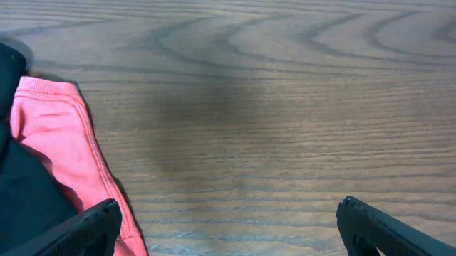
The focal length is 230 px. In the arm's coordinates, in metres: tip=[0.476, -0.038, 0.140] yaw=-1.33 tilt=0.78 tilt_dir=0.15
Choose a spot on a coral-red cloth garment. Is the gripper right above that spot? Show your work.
Coral-red cloth garment: at (51, 128)
Where the gripper would land: (214, 207)
Offset right in the picture ≈ -0.167 m
Offset up in the picture ≈ 0.073 m
Picture right, in the arm's axes = (cos(yaw), sin(yaw)) = (cos(-1.33), sin(-1.33)) = (0.238, -0.971)
Picture up, in the arm's axes = (-sin(yaw), cos(yaw)) = (0.971, 0.238)
Move = offset right × picture right + offset up × picture up = -0.167 × (0.238, -0.971) + 0.073 × (0.971, 0.238) = (0.031, 0.180) m
Target = tip + move = (0.476, -0.038) + (0.031, 0.180) = (0.507, 0.142) m
Distance to move = √(0.031² + 0.180²) = 0.183 m
Lined up (within 0.02 m)? 0.183 ≥ 0.02, so no
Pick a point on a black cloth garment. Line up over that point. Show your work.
Black cloth garment: at (35, 206)
Where the gripper would land: (214, 207)
Offset right in the picture ≈ -0.159 m
Offset up in the picture ≈ -0.001 m
Picture right, in the arm's axes = (cos(yaw), sin(yaw)) = (cos(-1.33), sin(-1.33)) = (0.238, -0.971)
Picture up, in the arm's axes = (-sin(yaw), cos(yaw)) = (0.971, 0.238)
Move = offset right × picture right + offset up × picture up = -0.159 × (0.238, -0.971) + (-0.001) × (0.971, 0.238) = (-0.039, 0.154) m
Target = tip + move = (0.476, -0.038) + (-0.039, 0.154) = (0.437, 0.116) m
Distance to move = √((-0.039)² + 0.154²) = 0.159 m
Lined up already (within 0.02 m)? 0.159 ≥ 0.02, so no
